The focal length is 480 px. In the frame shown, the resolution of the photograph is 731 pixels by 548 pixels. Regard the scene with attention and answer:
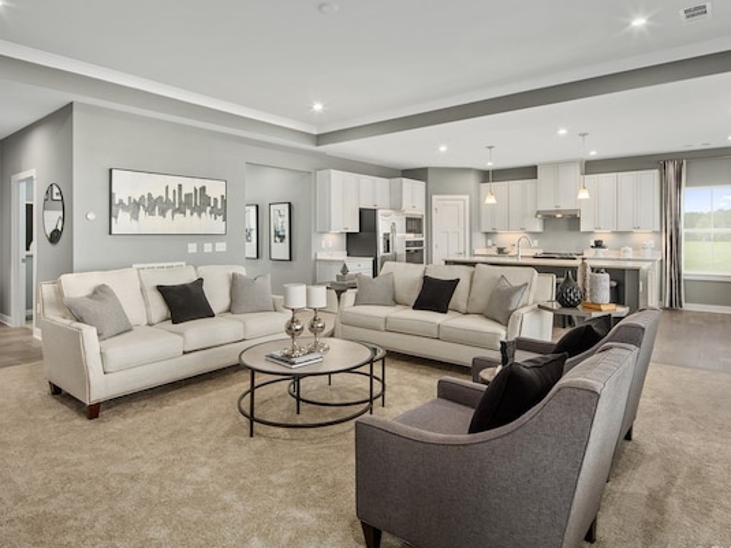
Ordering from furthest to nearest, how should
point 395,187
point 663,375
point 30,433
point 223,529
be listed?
point 395,187 → point 663,375 → point 30,433 → point 223,529

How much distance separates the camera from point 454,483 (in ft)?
5.23

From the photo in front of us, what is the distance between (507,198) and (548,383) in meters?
8.56

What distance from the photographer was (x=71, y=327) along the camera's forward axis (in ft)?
10.9

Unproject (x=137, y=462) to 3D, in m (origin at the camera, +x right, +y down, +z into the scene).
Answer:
(-1.27, 1.04, 2.61)

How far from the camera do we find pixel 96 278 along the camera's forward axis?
4.02m

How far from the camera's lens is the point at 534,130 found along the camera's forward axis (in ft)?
20.4

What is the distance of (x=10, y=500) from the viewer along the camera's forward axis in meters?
2.21

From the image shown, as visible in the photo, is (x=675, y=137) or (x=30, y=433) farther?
(x=675, y=137)

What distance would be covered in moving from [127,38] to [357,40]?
5.96 ft

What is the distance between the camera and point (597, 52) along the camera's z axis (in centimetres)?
425

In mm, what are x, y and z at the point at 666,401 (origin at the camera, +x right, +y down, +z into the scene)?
(2247, 952, 3706)

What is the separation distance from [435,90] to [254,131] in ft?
7.49

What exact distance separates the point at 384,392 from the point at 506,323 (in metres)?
1.38

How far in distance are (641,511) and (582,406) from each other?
4.45ft

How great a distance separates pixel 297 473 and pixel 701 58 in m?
4.57

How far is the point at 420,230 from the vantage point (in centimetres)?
930

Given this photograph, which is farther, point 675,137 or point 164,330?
point 675,137

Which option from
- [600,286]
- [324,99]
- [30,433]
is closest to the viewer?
[30,433]

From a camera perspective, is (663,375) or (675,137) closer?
(663,375)

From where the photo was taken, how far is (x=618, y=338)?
7.74 ft

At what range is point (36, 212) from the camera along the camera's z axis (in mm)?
5328

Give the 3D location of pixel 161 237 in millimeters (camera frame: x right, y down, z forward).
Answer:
(-2367, -428, 5495)
